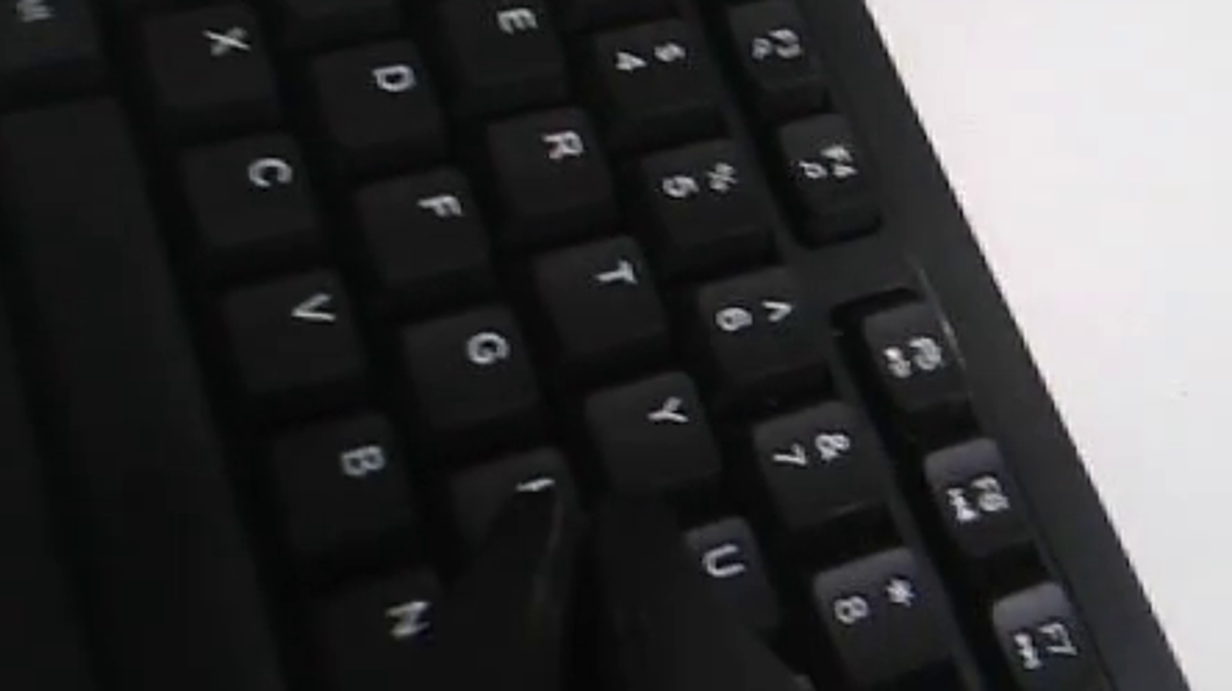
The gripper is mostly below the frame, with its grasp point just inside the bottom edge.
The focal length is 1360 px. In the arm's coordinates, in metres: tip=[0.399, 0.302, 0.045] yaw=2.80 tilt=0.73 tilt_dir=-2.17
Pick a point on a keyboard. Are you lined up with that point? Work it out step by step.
Keyboard: at (353, 120)
Going straight down, the gripper lands at: (498, 685)
Error right in the picture ≈ -0.020 m
Error up in the picture ≈ 0.068 m
Picture right, in the arm's axes = (cos(yaw), sin(yaw)) = (cos(2.80), sin(2.80)) = (-0.942, 0.335)
Picture up, in the arm's axes = (-sin(yaw), cos(yaw)) = (-0.335, -0.942)
Move = error right × picture right + error up × picture up = -0.020 × (-0.942, 0.335) + 0.068 × (-0.335, -0.942) = (-0.004, -0.071) m
New position = tip + move = (0.399, 0.302) + (-0.004, -0.071) = (0.395, 0.231) m
Distance to move = √((-0.004)² + (-0.071)²) = 0.071 m
Lined up (within 0.02 m)? 0.071 ≥ 0.02, so no
